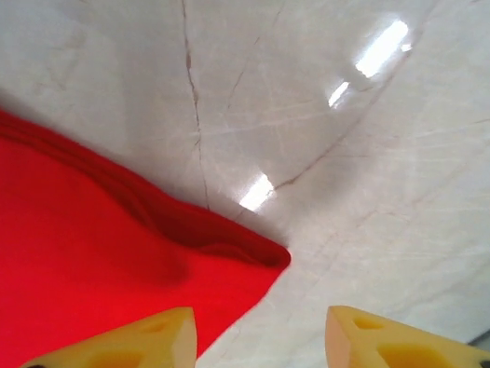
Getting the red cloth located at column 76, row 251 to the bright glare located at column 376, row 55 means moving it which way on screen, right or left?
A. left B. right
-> B.
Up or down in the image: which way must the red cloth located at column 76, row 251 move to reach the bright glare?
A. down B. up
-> B.
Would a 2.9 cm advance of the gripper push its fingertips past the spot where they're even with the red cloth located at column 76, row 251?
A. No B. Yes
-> B.
